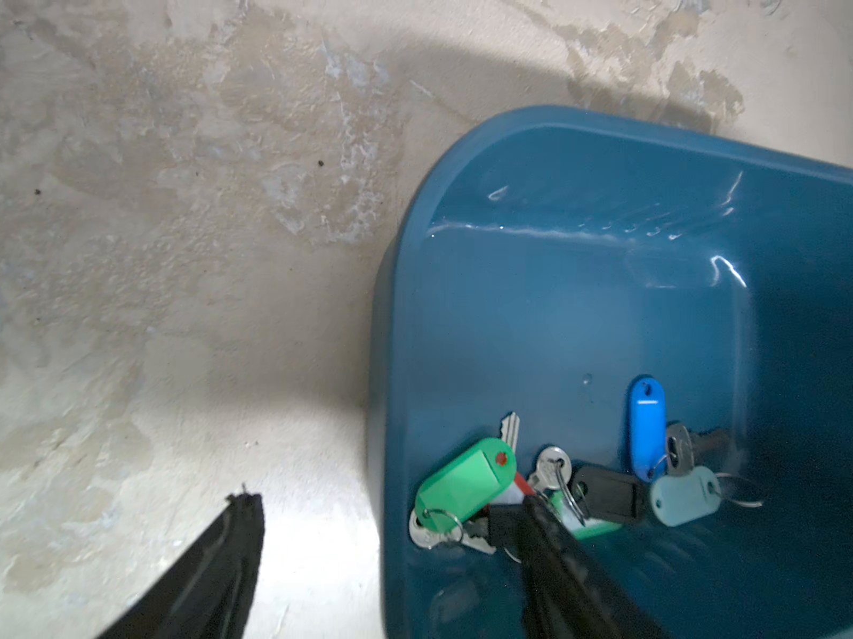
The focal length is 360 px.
> Compared to the blue tag at x=647, y=426, is the green tag at x=465, y=481 more to the left or to the right in this photo?
Left.
> Which is it in the photo: is the pale teal tag at x=684, y=495 to the left or to the right of the green tag at x=465, y=481?
Right.
> Which horizontal side of the robot's hand does the small silver keys occupy in the photo?
Right.
